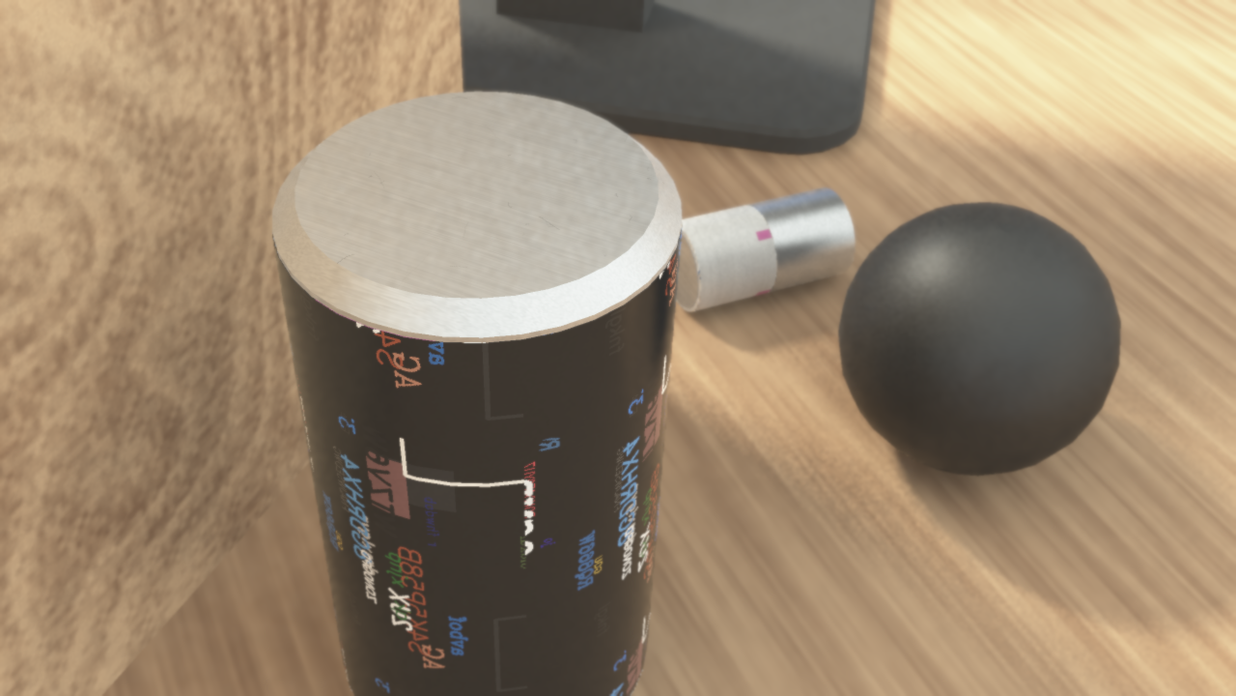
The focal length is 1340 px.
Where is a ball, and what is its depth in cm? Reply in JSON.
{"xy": [979, 338], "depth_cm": 29.5}
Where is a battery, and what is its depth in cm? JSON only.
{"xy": [763, 247], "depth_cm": 37.3}
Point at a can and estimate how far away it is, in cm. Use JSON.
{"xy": [484, 390], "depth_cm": 19.9}
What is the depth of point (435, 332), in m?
0.192
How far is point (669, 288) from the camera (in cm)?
21.4
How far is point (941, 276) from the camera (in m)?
0.301
